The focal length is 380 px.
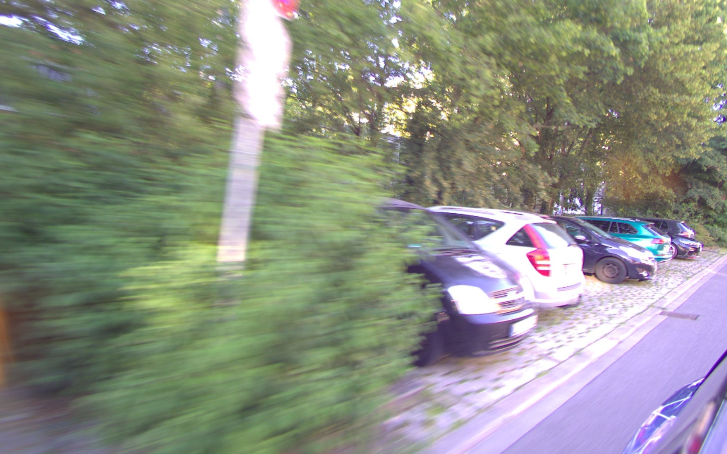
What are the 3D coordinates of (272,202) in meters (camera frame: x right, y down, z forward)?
(-0.74, -0.19, 3.11)

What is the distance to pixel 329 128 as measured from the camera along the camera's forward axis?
333 centimetres

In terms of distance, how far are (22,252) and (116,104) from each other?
68.8 inches

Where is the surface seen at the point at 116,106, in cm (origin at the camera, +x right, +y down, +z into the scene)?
(-252, -119, 387)

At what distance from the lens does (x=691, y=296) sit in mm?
7990

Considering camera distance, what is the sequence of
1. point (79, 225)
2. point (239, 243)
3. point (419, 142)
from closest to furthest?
point (239, 243) → point (79, 225) → point (419, 142)

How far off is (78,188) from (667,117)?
48.2 ft

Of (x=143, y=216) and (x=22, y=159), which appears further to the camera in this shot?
(x=22, y=159)

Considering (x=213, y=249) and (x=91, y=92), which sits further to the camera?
(x=91, y=92)

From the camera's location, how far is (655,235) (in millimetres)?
10709

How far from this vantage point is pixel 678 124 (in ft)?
41.6

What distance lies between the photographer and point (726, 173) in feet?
67.7

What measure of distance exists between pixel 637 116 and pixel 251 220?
13922 millimetres

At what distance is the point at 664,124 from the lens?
12749 millimetres

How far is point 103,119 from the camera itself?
12.1 ft

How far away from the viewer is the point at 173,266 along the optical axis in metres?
2.73

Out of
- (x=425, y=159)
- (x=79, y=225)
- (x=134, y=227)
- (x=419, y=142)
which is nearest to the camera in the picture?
(x=134, y=227)

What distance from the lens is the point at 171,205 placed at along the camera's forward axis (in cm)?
234

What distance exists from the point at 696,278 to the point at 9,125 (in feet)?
45.9

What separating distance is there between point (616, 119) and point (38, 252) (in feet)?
57.7

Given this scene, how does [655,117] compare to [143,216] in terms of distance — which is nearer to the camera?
[143,216]

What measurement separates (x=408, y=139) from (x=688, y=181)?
21751mm

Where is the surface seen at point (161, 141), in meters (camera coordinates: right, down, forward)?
(-2.75, -1.11, 5.16)
